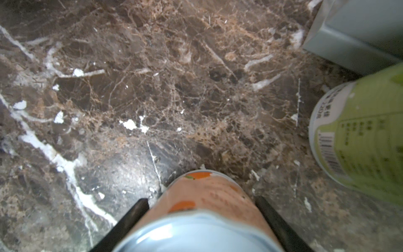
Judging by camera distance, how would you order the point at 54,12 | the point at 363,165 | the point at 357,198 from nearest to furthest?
the point at 363,165 → the point at 357,198 → the point at 54,12

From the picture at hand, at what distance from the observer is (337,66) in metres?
0.107

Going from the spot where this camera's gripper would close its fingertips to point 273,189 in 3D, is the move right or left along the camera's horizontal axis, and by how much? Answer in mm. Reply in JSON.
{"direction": "right", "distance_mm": 54}

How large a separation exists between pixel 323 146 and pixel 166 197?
0.102 metres

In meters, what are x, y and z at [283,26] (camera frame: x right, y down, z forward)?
(0.065, -0.072, 0.112)

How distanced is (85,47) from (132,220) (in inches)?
5.37

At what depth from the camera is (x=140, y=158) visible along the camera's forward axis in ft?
0.371

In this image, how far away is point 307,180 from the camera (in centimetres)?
10.4

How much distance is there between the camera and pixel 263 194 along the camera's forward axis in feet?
0.344

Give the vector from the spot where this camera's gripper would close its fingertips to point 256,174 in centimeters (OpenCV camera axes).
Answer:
(4.3, -1.5, 1.2)

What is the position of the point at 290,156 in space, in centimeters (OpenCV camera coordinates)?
(6.6, 2.2, 10.5)

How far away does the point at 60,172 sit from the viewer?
0.117 meters

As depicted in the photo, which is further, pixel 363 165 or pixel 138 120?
pixel 138 120

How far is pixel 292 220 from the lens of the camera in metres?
0.102

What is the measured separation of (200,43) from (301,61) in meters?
0.080

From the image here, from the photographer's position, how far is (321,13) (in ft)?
0.331

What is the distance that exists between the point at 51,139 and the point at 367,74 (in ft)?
0.822

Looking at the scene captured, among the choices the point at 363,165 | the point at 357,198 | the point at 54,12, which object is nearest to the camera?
the point at 363,165

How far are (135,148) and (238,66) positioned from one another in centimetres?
10.3

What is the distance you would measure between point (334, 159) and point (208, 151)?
0.080 meters

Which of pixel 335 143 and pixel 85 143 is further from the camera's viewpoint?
pixel 85 143

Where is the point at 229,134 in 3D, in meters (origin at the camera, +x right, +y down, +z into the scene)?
(0.022, 0.007, 0.109)

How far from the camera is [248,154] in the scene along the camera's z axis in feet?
0.353

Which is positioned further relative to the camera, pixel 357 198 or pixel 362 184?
pixel 357 198

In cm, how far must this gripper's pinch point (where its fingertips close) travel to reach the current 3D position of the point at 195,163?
2.7

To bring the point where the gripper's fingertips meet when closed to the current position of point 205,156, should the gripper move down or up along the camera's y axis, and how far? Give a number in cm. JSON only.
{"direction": "up", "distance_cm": 2.7}

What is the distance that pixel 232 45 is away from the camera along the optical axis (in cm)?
11.4
